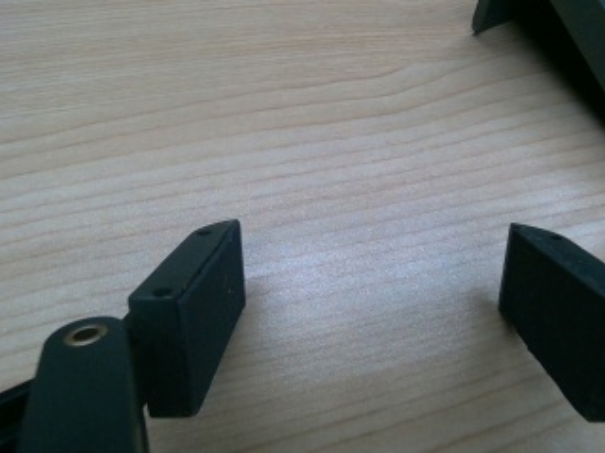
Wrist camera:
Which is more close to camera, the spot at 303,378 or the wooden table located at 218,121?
The spot at 303,378
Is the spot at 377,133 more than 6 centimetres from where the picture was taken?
Yes
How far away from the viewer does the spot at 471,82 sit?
Approximately 14.8 centimetres
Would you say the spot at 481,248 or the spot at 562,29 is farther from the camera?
The spot at 562,29
